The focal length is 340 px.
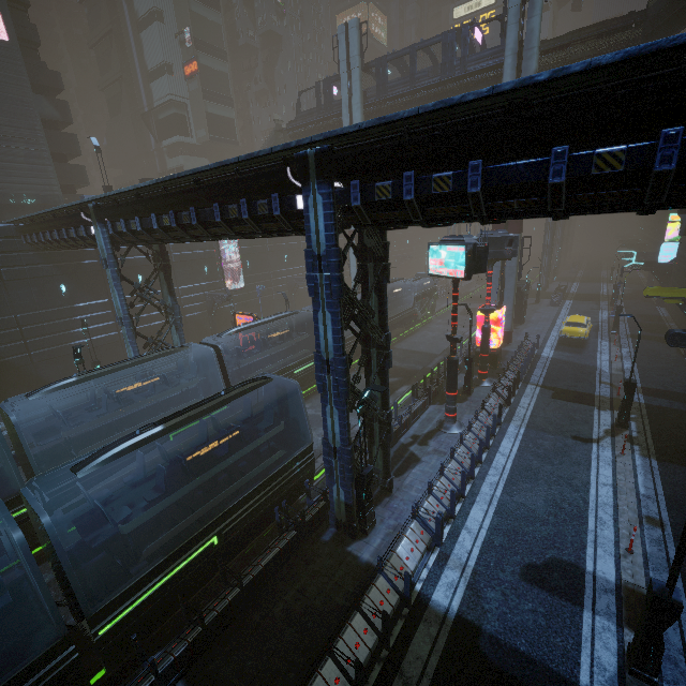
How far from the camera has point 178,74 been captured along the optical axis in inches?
1933

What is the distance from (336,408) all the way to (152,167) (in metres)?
63.1

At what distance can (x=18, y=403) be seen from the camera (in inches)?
950

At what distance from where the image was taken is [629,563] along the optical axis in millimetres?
10406

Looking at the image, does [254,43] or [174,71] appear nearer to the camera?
[174,71]

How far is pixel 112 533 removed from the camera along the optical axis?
8664 mm

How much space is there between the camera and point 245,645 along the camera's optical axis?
8945 mm

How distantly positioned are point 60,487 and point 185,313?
23.5 m

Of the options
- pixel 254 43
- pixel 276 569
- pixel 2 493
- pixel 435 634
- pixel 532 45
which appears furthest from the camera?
pixel 254 43

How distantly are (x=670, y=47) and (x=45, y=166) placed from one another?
147 feet

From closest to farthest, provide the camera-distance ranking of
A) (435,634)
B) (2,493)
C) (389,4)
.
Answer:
(435,634) → (2,493) → (389,4)

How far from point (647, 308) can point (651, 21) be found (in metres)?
27.5

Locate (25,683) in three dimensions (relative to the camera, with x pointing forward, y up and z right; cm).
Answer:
(705, -700, -654)

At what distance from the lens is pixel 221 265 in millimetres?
36188

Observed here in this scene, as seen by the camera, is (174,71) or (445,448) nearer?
(445,448)

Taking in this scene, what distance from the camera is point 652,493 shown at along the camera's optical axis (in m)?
12.9

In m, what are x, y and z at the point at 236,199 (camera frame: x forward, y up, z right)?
(10.84, 4.52, -3.37)

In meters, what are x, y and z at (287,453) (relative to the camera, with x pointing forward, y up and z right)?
(14.44, -4.67, -2.32)

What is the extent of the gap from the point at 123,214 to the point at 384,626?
17356 mm

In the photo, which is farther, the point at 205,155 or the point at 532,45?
the point at 205,155

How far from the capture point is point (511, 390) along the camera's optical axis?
19.3m

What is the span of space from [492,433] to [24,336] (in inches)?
1249

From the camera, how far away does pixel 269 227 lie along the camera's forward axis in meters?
10.4
